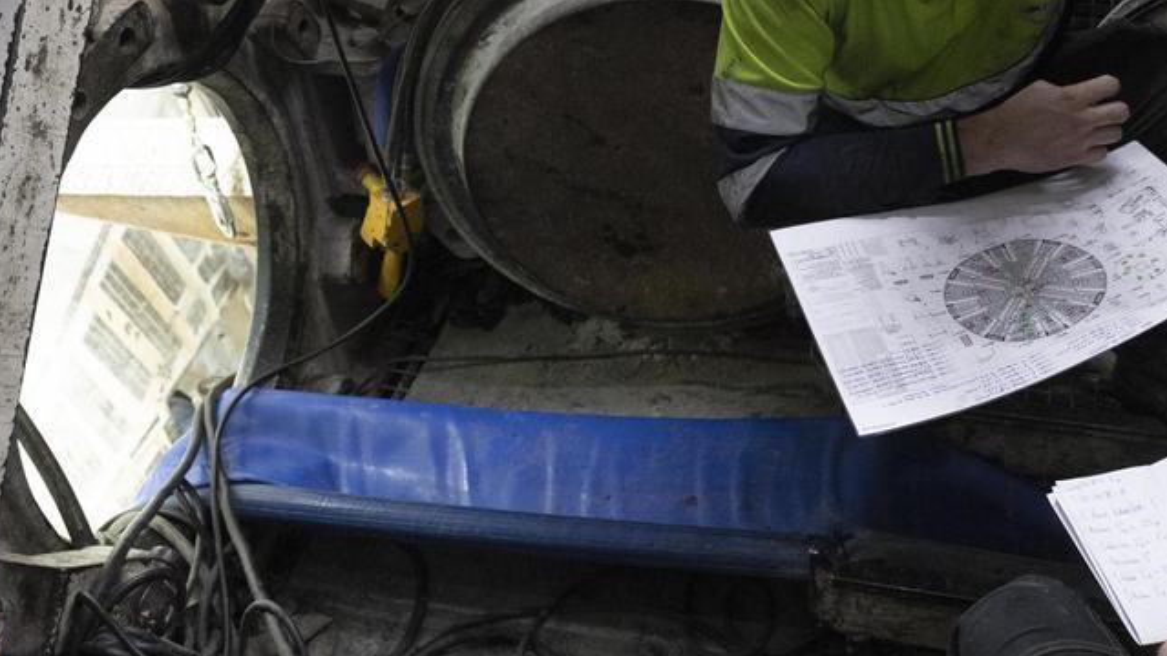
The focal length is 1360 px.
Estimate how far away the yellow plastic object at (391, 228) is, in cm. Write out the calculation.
Opposite edges: (392, 186), (386, 301)
Real size: about 28.4 cm
Apparent size = sqrt((392 - 386)^2 + (301 - 186)^2) = 115 px
Depth = focal length * real size / apparent size = 1360 * 28.4 / 115 = 335.9 cm
